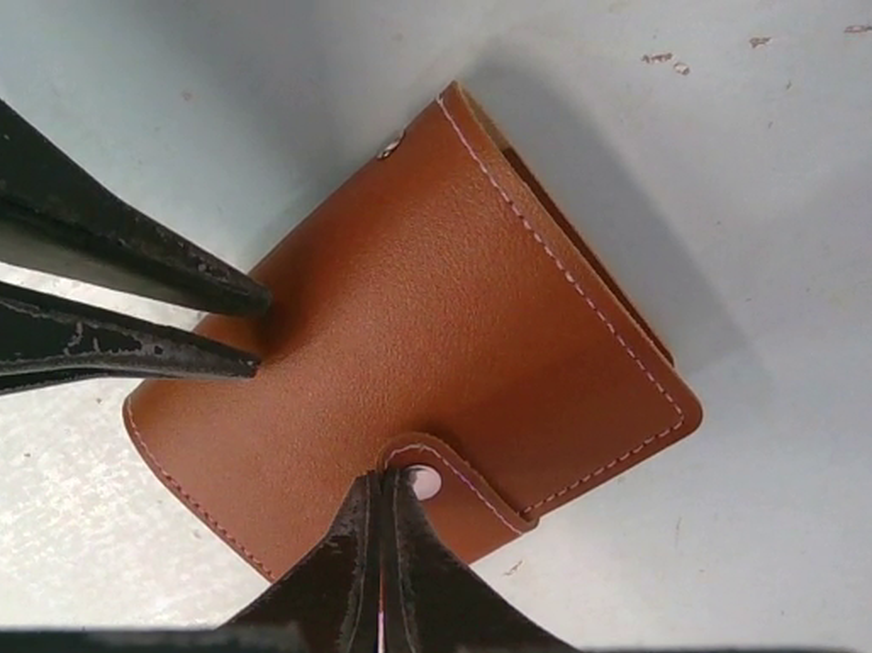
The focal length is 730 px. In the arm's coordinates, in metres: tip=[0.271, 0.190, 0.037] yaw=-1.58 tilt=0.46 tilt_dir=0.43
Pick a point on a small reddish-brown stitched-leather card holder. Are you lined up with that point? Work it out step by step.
Small reddish-brown stitched-leather card holder: pixel (460, 351)
Spot straight below the gripper: (406, 426)
Offset right in the picture ≈ 0.014 m
Offset up in the picture ≈ 0.029 m
Picture right, in the arm's axes = (cos(yaw), sin(yaw)) = (cos(-1.58), sin(-1.58)) = (-0.009, -1.000)
Picture up, in the arm's axes = (-sin(yaw), cos(yaw)) = (1.000, -0.009)
Move = offset right · picture right + offset up · picture up = 0.014 · (-0.009, -1.000) + 0.029 · (1.000, -0.009) = (0.029, -0.014) m
New position = tip + move = (0.271, 0.190) + (0.029, -0.014) = (0.300, 0.176) m
Distance to move = √(0.029² + (-0.014)²) = 0.032 m
Lined up (within 0.02 m)? 0.032 ≥ 0.02, so no
